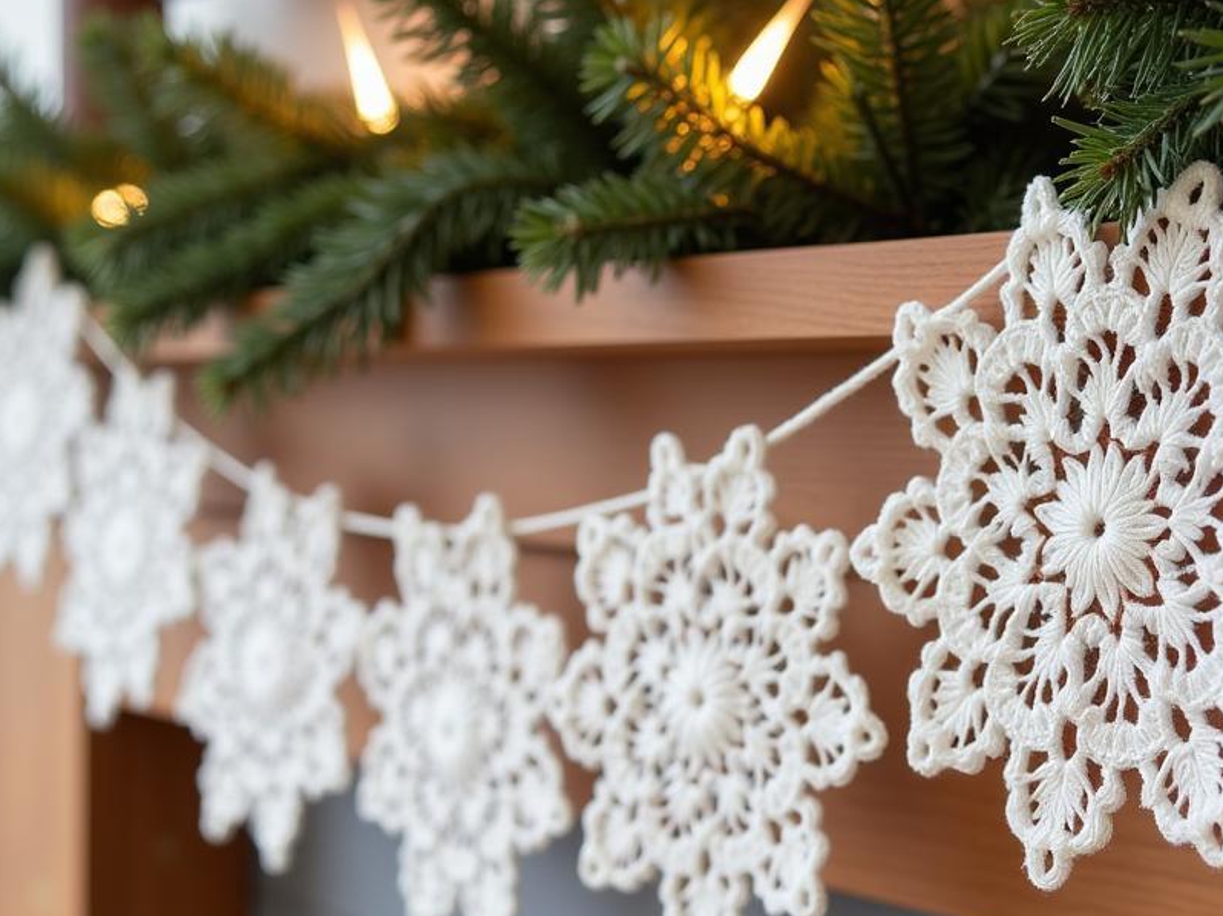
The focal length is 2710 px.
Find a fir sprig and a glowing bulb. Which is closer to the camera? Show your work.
Fir sprig: at (379, 267), depth ≈ 76.8 cm
Glowing bulb: at (367, 75), depth ≈ 86.0 cm
Comparison: 76.8 < 86.0
Closer: fir sprig
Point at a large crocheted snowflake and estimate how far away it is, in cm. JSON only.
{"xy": [1116, 529], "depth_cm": 61.5}
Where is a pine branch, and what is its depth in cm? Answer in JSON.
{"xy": [892, 32], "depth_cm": 67.2}
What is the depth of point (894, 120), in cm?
69.5
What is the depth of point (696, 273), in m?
0.70
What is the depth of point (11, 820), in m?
1.13
